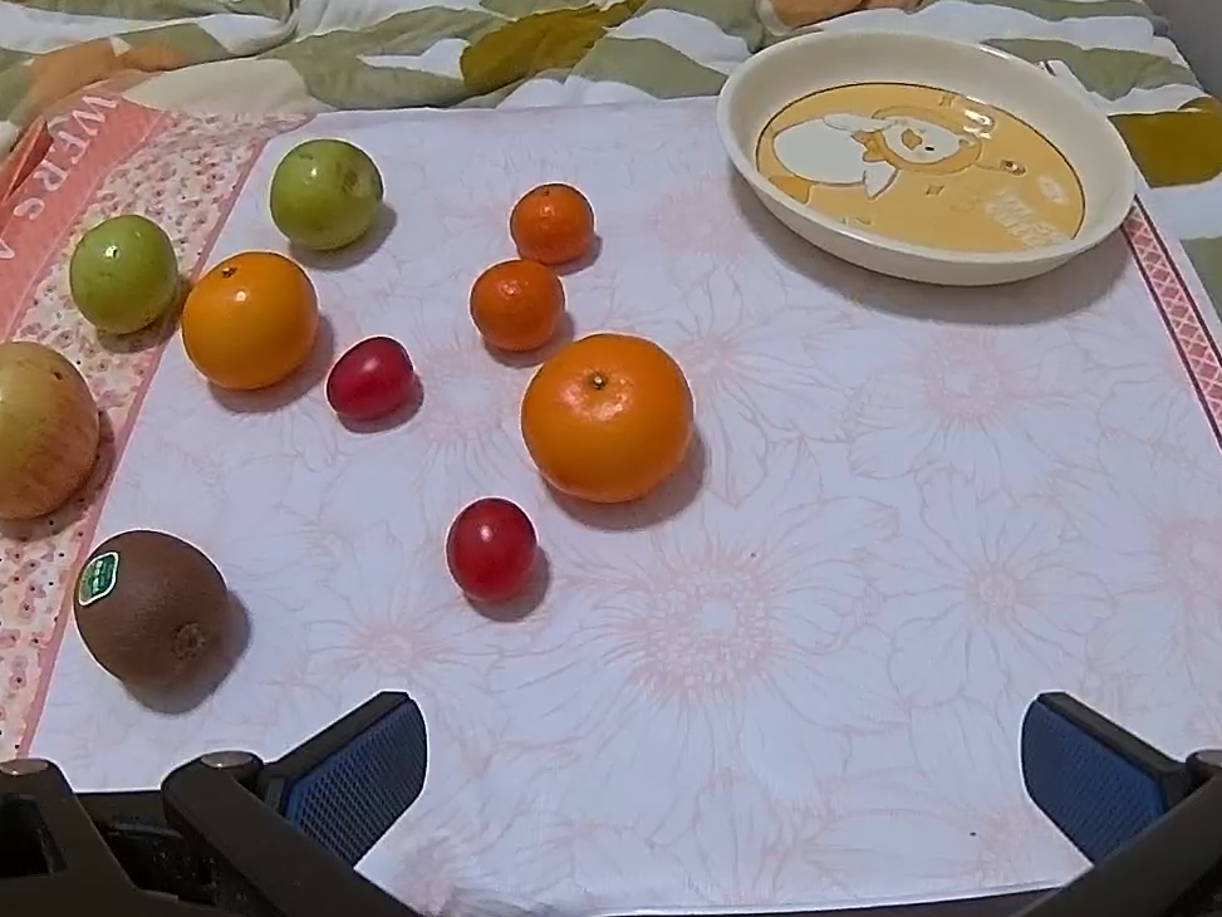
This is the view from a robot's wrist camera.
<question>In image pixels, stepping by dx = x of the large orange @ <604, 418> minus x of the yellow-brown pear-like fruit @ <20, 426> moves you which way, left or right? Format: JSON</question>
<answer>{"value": "right"}</answer>
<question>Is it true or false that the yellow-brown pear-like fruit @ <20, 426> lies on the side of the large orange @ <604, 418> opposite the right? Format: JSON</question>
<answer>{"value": "true"}</answer>
